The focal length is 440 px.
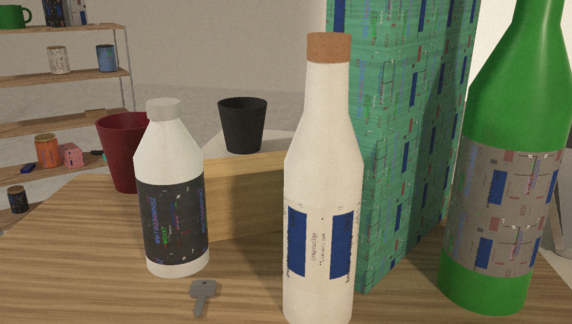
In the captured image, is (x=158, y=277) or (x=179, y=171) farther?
(x=158, y=277)

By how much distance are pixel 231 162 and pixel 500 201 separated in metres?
0.277

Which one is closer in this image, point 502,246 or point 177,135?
point 502,246

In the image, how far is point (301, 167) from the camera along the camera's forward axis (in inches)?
12.15

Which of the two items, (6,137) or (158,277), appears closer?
(158,277)

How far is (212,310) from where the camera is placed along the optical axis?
37.9cm

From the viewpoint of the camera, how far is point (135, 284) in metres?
0.411

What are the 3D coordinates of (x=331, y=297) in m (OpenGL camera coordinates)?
(0.036, -0.106, -0.342)

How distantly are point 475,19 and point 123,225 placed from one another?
44.7cm

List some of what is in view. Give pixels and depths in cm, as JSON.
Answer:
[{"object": "cup", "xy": [243, 123], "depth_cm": 70.1}, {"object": "block", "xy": [244, 194], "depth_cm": 47.3}, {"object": "bottle", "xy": [322, 192], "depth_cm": 30.7}, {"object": "key", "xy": [202, 293], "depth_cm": 39.4}]

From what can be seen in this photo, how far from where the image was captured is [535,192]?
0.332 m

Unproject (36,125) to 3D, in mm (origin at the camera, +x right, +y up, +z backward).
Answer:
(-1032, 152, -1814)

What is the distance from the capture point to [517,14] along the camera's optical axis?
0.318 meters

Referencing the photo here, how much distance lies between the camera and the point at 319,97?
29.8 cm

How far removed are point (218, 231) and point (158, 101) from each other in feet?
0.537

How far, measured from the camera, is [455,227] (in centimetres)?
37.5

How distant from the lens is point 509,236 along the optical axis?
0.347 meters

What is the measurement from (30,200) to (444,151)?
2.576 metres
